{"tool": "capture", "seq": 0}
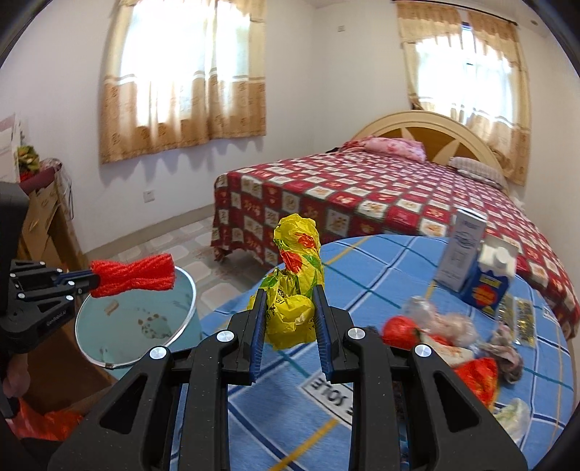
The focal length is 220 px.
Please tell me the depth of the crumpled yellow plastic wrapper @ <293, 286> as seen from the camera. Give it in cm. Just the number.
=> 12.5
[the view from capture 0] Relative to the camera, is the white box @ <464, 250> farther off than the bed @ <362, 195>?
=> No.
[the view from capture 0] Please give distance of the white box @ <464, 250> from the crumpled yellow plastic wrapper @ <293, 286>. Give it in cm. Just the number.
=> 30.2
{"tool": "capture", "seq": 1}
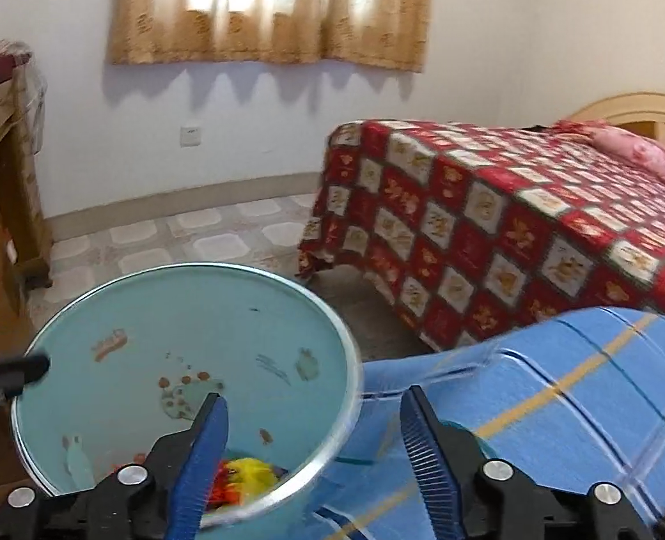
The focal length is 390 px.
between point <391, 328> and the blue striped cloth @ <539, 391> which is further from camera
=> point <391, 328>
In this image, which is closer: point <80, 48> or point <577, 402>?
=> point <577, 402>
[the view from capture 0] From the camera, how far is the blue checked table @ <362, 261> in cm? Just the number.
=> 35.4
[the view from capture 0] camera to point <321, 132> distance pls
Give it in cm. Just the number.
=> 270.2
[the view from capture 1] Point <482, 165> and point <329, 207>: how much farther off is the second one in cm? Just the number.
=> 38.0
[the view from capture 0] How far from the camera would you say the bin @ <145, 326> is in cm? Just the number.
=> 37.9
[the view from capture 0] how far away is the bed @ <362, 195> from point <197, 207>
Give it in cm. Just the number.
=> 158.9
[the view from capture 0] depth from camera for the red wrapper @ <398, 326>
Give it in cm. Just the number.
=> 17.9
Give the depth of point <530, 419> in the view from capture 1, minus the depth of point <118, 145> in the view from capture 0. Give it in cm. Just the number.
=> -90.7
